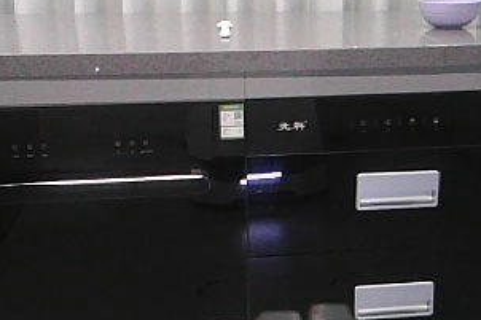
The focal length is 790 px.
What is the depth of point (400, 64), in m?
1.422
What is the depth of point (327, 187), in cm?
148.5
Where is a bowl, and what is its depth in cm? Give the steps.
Position in the image: (441, 11)
Edges: (421, 12), (478, 12)
Size in pixels = 478 - 421 = 57 px
True size ≈ 11.5 cm
Distance = focal length * true size / size in pixels = 790 * 11.5 / 57 = 159.4 cm
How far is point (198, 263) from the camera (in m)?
1.487
